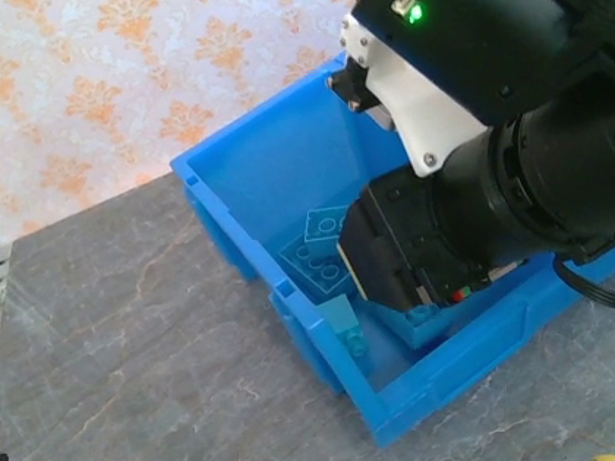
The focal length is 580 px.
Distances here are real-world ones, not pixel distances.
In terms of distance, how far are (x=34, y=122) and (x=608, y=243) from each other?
1.758 feet

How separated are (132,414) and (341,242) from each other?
22.8cm

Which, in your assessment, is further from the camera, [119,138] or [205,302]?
[119,138]

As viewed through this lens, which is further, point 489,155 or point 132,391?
point 132,391

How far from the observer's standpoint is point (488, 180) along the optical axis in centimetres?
22.1

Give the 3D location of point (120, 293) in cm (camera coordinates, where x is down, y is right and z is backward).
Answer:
(5.8, -17.1, -51.9)

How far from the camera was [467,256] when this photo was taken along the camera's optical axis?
25.4 cm

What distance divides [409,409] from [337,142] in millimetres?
246

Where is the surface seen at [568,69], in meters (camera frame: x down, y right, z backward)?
(-0.045, 0.073, -0.166)

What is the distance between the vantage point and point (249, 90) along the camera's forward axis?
61.0 cm

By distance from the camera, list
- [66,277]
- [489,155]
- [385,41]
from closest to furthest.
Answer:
[385,41] < [489,155] < [66,277]

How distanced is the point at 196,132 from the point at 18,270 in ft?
0.781

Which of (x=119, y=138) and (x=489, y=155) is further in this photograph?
(x=119, y=138)

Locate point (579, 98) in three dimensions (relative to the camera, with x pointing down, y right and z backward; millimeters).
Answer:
(-41, 84, -184)

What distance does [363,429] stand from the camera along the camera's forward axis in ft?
1.188

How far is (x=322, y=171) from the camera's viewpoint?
19.53 inches

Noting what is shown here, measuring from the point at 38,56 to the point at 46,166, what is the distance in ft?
0.396

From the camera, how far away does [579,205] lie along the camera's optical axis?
19.5 centimetres

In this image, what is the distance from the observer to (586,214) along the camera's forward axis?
7.75 inches

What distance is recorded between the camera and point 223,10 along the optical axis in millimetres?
554

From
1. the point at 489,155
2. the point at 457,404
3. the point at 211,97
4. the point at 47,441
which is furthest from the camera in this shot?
the point at 211,97

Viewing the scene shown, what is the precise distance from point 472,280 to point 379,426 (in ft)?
0.345

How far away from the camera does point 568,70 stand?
16.7 centimetres
